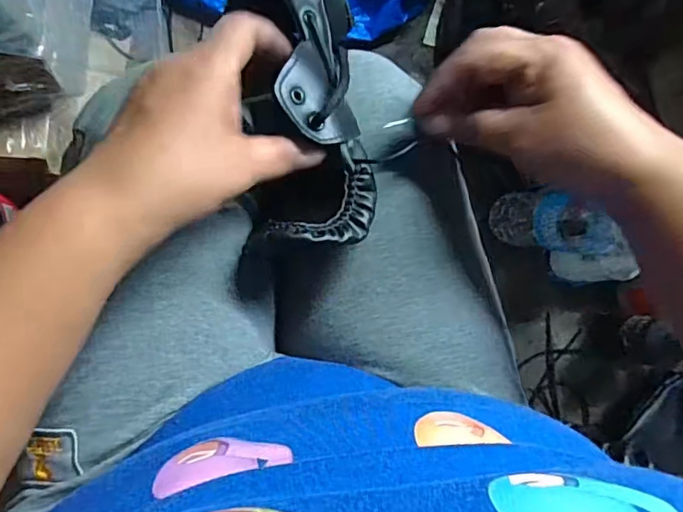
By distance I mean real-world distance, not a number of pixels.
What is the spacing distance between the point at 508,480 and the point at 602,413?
76.5 centimetres

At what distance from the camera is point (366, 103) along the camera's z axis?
34.0 centimetres

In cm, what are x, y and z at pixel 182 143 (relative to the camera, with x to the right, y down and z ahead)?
(-7.3, -5.1, 23.9)

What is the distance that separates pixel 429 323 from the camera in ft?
1.082

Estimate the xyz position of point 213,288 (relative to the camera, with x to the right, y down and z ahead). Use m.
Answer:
(-0.076, 0.019, 0.312)

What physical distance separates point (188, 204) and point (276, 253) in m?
0.118

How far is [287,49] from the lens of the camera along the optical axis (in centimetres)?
29.6

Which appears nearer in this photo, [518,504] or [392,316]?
[518,504]

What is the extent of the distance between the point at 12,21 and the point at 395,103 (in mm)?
262

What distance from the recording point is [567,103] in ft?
0.916

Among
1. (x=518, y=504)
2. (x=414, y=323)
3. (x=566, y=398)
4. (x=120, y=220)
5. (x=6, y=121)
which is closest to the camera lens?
(x=518, y=504)

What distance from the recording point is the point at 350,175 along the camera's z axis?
0.312m

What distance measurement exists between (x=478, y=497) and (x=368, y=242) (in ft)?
0.609

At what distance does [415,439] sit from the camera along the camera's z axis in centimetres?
21.5

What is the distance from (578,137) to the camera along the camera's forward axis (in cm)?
28.2

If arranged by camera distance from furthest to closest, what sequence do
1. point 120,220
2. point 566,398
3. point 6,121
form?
1. point 566,398
2. point 6,121
3. point 120,220

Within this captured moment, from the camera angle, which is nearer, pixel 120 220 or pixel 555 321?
pixel 120 220

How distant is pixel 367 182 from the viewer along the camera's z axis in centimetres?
31.5

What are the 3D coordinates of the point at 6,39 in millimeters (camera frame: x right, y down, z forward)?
(-221, -143, 337)

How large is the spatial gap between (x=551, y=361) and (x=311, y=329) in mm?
603

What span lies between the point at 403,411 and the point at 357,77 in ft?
0.705

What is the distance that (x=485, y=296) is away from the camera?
35.4 cm

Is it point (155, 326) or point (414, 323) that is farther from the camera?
point (414, 323)
